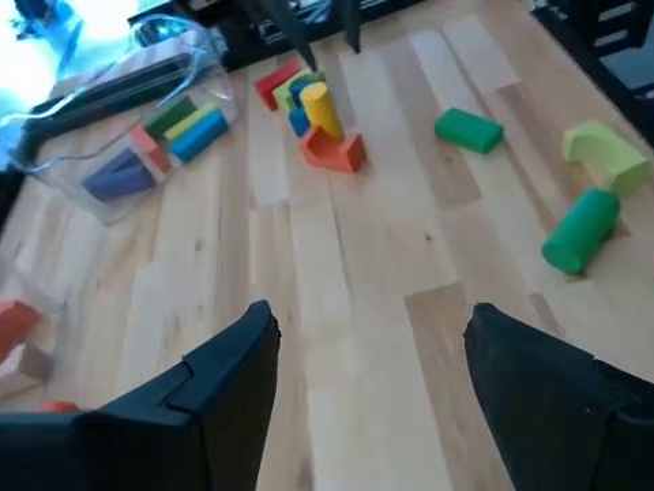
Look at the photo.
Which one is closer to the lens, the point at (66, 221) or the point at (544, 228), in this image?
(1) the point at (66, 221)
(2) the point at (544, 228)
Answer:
2
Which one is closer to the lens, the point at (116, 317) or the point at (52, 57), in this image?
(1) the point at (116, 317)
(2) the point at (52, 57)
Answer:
1
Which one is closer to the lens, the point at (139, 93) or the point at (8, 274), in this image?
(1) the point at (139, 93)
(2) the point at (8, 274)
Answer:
2
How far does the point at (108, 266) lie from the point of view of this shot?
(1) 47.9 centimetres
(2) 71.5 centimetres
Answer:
1
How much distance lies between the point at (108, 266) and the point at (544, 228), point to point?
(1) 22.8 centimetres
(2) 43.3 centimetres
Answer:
2
